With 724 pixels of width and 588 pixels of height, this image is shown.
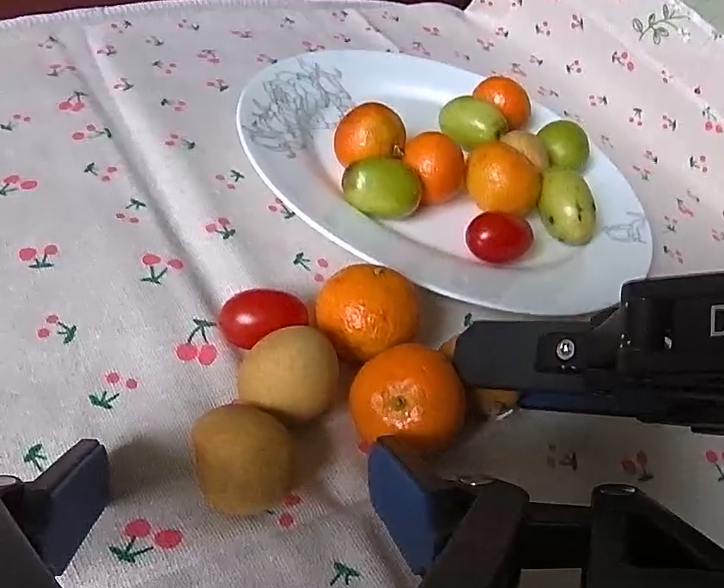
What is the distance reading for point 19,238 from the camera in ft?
0.68

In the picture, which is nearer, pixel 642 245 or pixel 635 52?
pixel 642 245

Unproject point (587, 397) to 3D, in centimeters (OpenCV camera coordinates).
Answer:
(5.7, 2.5, 15.3)

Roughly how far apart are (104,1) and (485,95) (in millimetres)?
234

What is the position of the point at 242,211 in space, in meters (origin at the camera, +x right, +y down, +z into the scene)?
(-0.046, -0.032, 0.246)

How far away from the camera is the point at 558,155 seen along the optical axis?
308 mm

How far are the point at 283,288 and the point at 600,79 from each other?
332 mm

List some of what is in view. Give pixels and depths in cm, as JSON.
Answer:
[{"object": "white oval plate", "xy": [575, 278], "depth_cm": 25.8}, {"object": "tomato", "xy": [262, 315], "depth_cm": 19.3}]

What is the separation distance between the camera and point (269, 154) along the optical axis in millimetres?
254

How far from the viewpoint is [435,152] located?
26.1 centimetres

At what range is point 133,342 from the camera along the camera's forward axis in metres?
0.19

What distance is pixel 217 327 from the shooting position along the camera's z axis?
0.662 feet

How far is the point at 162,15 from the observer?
14.00 inches

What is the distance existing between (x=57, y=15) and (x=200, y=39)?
88 millimetres

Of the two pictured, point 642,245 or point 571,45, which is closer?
point 642,245

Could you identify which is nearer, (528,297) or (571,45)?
(528,297)

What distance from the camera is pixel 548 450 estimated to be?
20.1 cm

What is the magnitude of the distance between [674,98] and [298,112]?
0.885 ft
